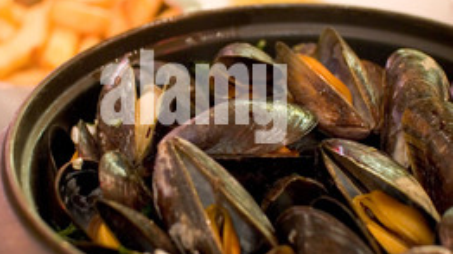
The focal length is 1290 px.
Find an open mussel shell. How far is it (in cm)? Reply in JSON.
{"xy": [248, 128], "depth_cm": 51.0}
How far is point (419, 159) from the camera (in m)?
0.512
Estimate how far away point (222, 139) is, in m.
0.512
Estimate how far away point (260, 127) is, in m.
0.510
